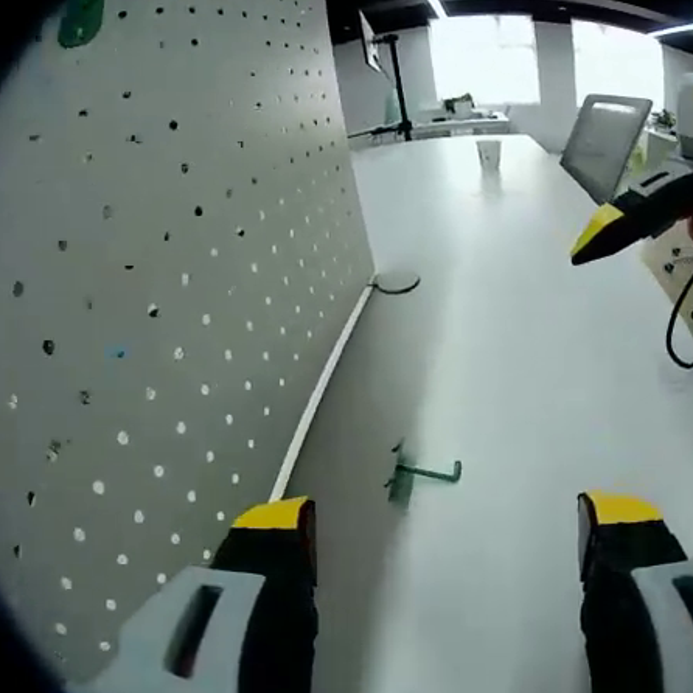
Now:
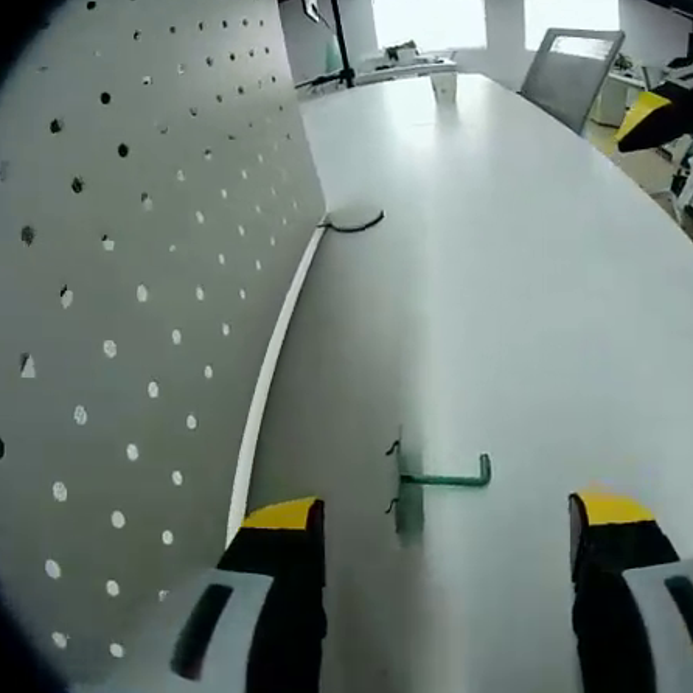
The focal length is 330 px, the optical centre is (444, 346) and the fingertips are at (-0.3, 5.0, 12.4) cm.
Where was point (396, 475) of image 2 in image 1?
[395, 464]
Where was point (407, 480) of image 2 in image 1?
[402, 469]
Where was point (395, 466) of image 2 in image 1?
[396, 459]
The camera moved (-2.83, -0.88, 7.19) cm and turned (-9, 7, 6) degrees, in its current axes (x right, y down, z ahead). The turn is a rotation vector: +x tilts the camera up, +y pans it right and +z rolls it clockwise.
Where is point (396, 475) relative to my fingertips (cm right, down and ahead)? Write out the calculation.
Match in image 1: (395, 464)
Lens distortion: small
With the camera's turn undone = (395, 464) rotated by (9, -7, -6) degrees = (366, 417)
Disparity in y = 417 - 475 = -58 px
Pixels from centre = 417 - 346 = 71 px
Depth = (focal length · move down - pixels from centre · move ahead) / disparity = (330 · (-0.88) - 71 · 7.19) / (-58) = (-290.4 - 510.49) / (-58) = -800.89 / (-58) = 13.8 cm
Right of the camera ≈ -2.1 cm
Down from the camera ≈ 5.7 cm
Offset = (right, down, depth) - fingertips = (-2.1, 5.7, 13.8) - (-0.3, 5.0, 12.4) = (-1.8, 0.7, 1.4) cm
Between the fingers? maybe
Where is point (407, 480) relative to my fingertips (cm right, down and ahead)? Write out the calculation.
Match in image 1: (402, 469)
Lens distortion: small
With the camera's turn undone = (402, 469) rotated by (9, -7, -6) degrees = (373, 420)
Disparity in y = 420 - 480 = -60 px
Pixels from centre = 420 - 346 = 74 px
Depth = (focal length · move down - pixels from centre · move ahead) / disparity = (330 · (-0.88) - 74 · 7.19) / (-60) = (-290.4 - 532.06) / (-60) = -822.46 / (-60) = 13.7 cm
Right of the camera ≈ -1.6 cm
Down from the camera ≈ 5.9 cm
Offset = (right, down, depth) - fingertips = (-1.6, 5.9, 13.7) - (-0.3, 5.0, 12.4) = (-1.3, 0.9, 1.3) cm
Between the fingers? maybe
